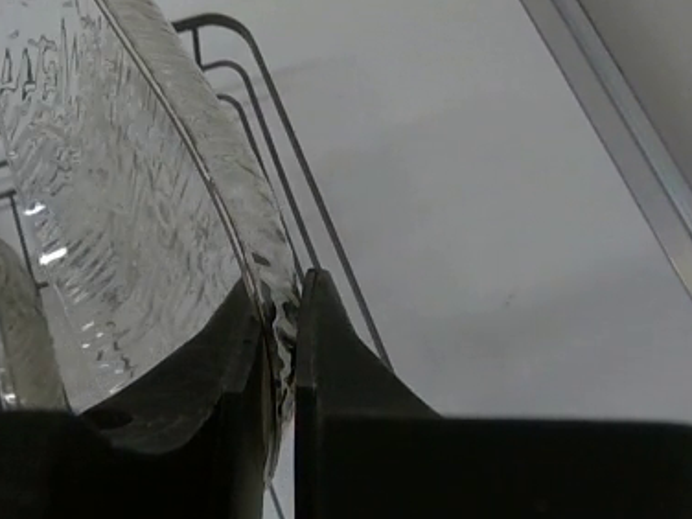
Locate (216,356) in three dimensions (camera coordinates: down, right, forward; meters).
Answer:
(0.013, -0.017, 0.096)

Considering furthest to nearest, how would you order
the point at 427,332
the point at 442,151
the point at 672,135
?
the point at 672,135, the point at 442,151, the point at 427,332

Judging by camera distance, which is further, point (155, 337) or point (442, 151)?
point (442, 151)

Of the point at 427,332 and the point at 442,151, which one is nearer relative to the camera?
the point at 427,332

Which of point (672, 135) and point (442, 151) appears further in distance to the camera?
point (672, 135)

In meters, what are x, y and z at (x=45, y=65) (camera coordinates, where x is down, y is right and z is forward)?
(-0.053, -0.082, 0.190)

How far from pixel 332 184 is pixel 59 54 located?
11.41 inches

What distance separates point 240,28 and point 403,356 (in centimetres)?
21.3

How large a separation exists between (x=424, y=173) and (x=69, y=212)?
0.296 metres

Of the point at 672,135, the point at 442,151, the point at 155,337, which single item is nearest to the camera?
the point at 155,337

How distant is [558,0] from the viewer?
54.0 cm

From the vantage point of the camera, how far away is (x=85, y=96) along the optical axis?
0.601 feet

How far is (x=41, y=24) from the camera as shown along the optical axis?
18.2 centimetres

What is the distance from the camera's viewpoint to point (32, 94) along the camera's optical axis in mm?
200

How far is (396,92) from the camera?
48.6 cm

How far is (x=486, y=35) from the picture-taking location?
50.5 cm

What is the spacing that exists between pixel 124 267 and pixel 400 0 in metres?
0.371

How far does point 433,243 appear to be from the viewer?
1.516 ft

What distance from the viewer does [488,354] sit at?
44.9 cm

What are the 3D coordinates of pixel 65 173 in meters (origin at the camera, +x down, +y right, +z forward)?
(-0.025, -0.082, 0.207)

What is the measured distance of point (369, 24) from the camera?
1.634 ft

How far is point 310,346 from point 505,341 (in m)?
0.368

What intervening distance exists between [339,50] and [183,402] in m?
0.440
